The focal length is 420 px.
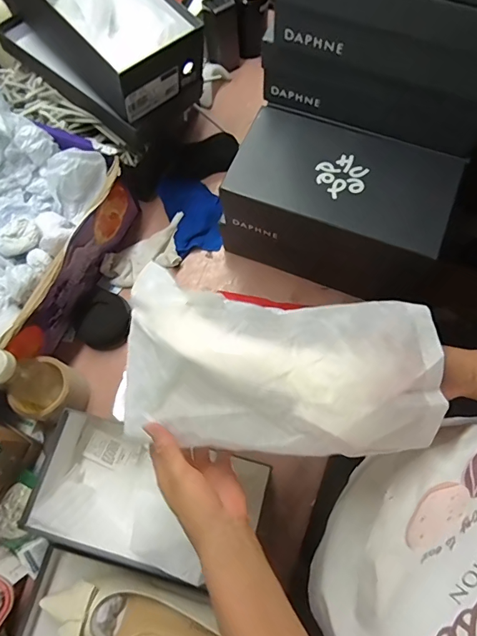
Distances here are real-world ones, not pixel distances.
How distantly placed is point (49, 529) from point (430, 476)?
18.33 inches

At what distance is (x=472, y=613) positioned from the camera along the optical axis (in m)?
0.218

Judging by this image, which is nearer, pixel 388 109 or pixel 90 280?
pixel 388 109

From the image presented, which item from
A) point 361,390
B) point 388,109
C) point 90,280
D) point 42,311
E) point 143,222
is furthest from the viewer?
point 143,222

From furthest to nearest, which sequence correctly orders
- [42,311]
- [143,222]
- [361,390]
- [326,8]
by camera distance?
[143,222], [42,311], [326,8], [361,390]

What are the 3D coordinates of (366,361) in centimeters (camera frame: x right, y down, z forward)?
(10.5, 3.6, 34.1)

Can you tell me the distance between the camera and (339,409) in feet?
1.111

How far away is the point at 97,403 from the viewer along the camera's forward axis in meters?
0.643

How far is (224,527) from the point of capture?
0.366 m

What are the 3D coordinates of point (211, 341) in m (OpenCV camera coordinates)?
(-0.025, 0.021, 0.382)

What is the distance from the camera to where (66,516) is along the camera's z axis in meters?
0.556

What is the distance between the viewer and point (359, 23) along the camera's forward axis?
45.2 cm

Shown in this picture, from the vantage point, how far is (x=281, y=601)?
0.356m

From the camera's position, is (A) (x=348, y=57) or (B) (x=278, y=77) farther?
(B) (x=278, y=77)

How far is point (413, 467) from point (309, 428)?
0.372 feet

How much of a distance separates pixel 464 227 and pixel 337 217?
826 mm

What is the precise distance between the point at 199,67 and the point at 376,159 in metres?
0.306

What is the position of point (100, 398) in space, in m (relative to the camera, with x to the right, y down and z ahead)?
(-0.215, 0.125, 0.647)

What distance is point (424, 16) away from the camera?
41.7 cm

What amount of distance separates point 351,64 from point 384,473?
468 millimetres

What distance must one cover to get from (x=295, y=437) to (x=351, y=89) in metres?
0.447

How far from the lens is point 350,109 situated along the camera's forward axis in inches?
22.61

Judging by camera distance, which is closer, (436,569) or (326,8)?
(436,569)
